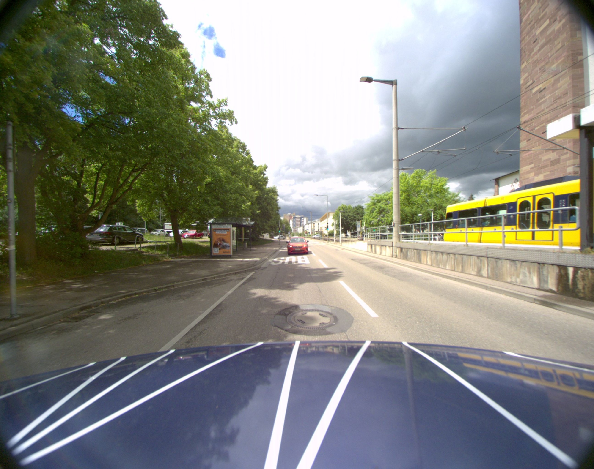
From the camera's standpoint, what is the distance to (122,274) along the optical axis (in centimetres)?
877

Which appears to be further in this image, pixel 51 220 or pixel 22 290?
pixel 51 220

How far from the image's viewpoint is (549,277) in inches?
170

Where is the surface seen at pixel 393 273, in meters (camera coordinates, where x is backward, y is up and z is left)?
(-8.21, -1.44, -3.76)

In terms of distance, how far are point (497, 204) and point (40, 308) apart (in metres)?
18.2

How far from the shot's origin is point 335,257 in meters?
14.6

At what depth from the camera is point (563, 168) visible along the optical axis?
1681cm

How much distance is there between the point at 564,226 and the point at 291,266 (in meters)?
11.6

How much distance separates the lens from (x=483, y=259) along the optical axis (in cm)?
582

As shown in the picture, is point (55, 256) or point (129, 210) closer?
point (55, 256)

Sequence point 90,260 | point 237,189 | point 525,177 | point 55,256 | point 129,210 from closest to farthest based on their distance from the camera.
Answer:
point 55,256 → point 90,260 → point 237,189 → point 525,177 → point 129,210

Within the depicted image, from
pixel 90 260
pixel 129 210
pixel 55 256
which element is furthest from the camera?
pixel 129 210

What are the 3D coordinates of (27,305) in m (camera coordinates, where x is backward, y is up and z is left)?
(-5.07, -1.66, 6.59)

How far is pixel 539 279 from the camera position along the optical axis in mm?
4528

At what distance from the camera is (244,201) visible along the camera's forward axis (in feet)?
47.2

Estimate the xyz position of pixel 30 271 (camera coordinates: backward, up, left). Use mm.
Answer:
(-6996, -1165, 8964)

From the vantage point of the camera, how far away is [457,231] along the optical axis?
13.9 m

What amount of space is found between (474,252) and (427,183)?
1323 inches

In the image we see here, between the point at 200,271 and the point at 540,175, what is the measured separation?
2876 centimetres

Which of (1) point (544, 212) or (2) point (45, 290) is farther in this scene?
(1) point (544, 212)

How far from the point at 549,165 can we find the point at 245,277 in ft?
87.3

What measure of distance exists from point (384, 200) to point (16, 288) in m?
48.0

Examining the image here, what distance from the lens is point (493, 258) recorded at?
557 centimetres
